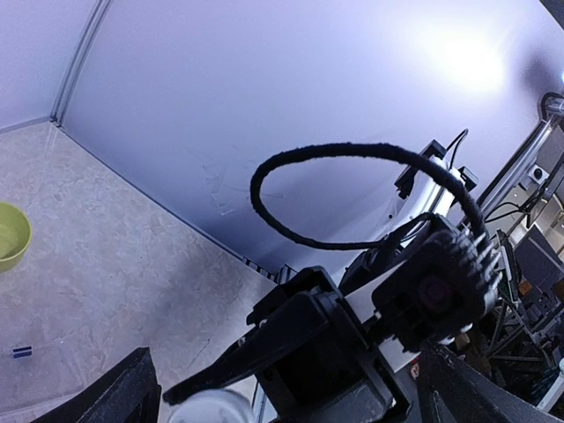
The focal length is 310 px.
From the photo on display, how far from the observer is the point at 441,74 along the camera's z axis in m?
0.557

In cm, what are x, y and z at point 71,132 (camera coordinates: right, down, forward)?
(-57.7, -21.7, 69.7)

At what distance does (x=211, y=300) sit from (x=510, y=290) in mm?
635

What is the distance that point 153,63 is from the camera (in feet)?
2.012

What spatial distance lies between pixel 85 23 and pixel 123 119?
0.896 feet

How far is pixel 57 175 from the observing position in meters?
0.504

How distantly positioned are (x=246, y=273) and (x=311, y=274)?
1.645 ft

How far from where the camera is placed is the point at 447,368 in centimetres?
7.3

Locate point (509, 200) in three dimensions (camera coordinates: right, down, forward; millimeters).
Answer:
(555, -28, 623)

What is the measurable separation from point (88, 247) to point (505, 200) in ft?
2.889

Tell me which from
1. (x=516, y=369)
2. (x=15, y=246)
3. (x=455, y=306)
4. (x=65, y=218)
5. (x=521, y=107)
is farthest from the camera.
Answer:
(x=516, y=369)

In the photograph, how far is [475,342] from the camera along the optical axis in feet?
9.281

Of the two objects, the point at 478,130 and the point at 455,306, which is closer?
the point at 455,306

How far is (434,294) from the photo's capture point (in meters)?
0.100

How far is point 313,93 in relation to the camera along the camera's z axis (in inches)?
24.00

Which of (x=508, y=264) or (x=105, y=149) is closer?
(x=508, y=264)

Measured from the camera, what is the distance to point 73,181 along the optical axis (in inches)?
20.60

